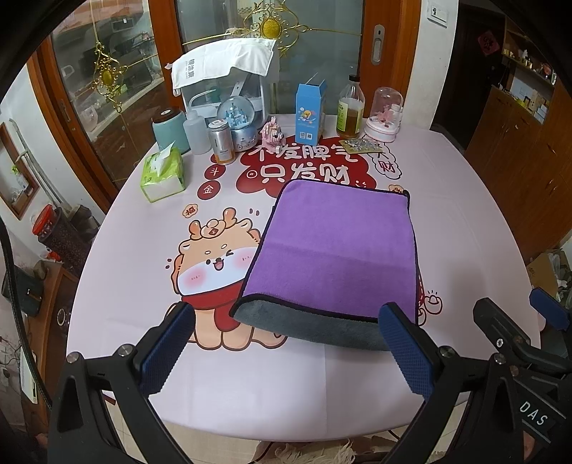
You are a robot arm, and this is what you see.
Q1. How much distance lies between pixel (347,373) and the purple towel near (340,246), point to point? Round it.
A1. Around 8 inches, point to point.

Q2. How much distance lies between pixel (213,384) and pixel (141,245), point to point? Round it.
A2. Around 12 inches, point to point.

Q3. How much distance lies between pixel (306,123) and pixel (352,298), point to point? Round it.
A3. Around 17 inches, point to point.

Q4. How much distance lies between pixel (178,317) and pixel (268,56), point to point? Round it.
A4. Around 24 inches, point to point.

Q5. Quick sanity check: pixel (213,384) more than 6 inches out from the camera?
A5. Yes

